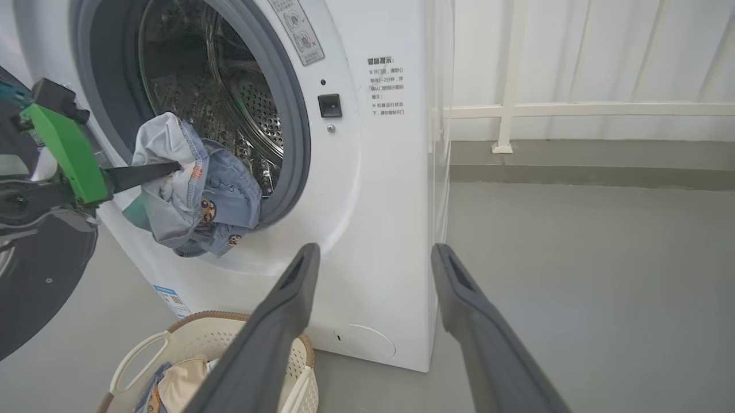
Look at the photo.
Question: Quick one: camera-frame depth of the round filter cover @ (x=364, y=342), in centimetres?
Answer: approximately 44.2 cm

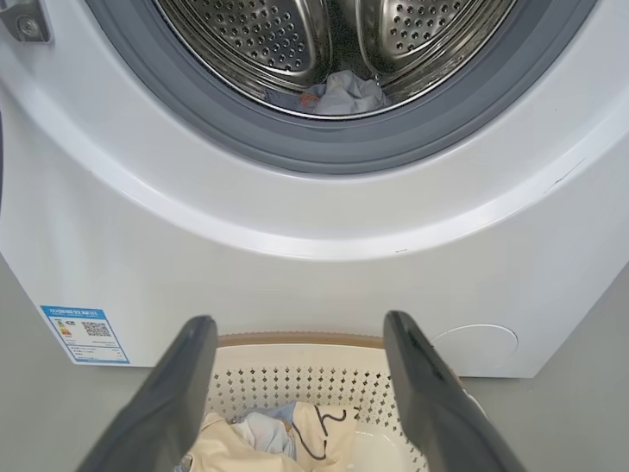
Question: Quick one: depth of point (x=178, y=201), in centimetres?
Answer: approximately 34.0 cm

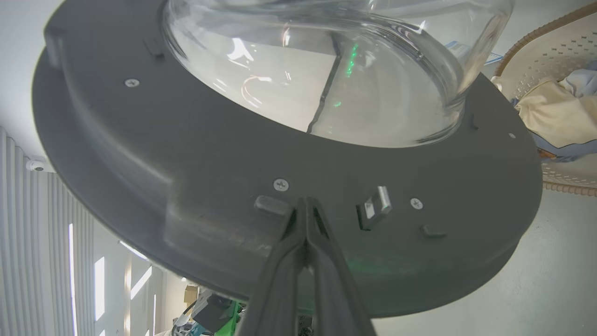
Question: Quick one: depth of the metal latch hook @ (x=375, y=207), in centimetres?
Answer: approximately 11.0 cm

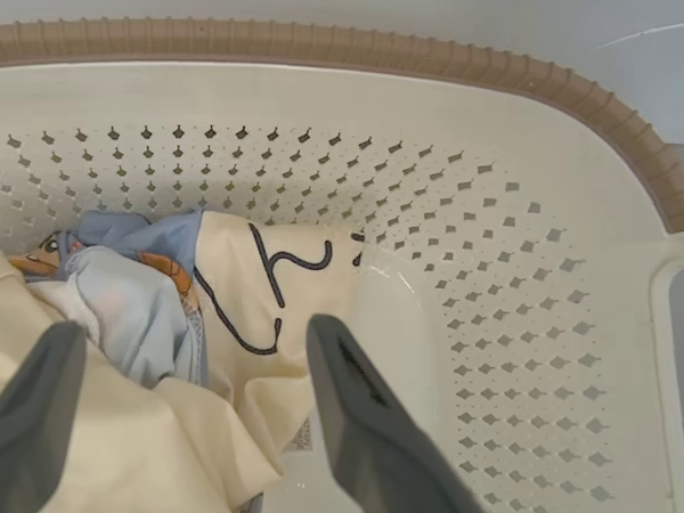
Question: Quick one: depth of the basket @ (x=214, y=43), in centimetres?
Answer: approximately 16.1 cm

